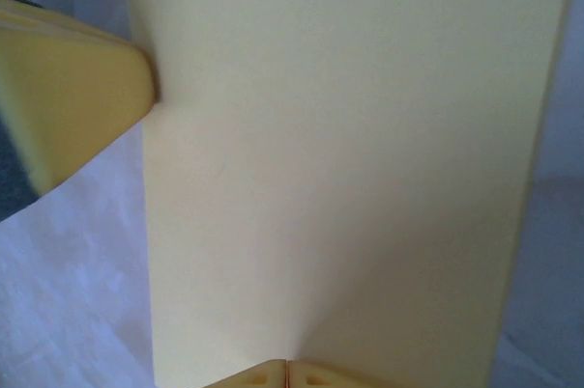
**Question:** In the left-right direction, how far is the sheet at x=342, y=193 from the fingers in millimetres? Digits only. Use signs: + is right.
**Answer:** +11

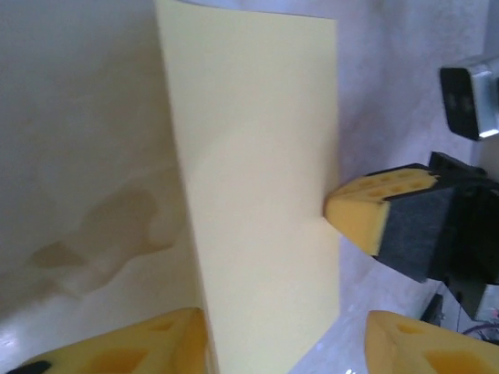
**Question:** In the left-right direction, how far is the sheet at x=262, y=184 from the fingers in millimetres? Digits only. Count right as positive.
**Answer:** -11

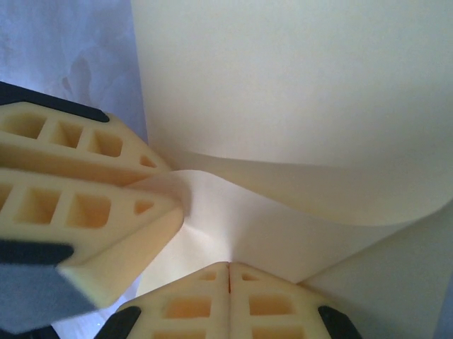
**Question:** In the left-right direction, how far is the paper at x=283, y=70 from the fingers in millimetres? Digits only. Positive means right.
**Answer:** +13

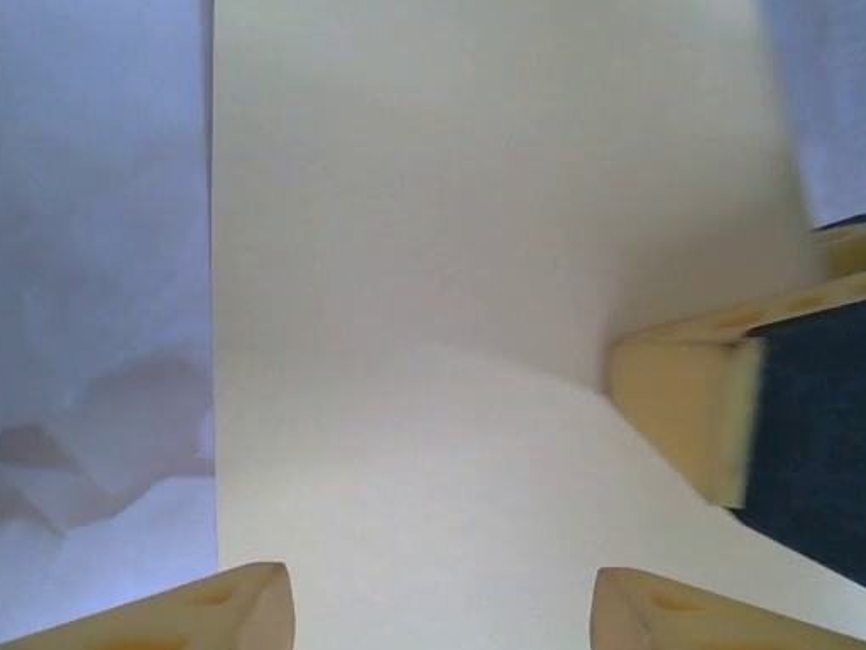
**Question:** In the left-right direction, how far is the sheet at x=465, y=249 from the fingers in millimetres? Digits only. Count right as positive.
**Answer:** +6

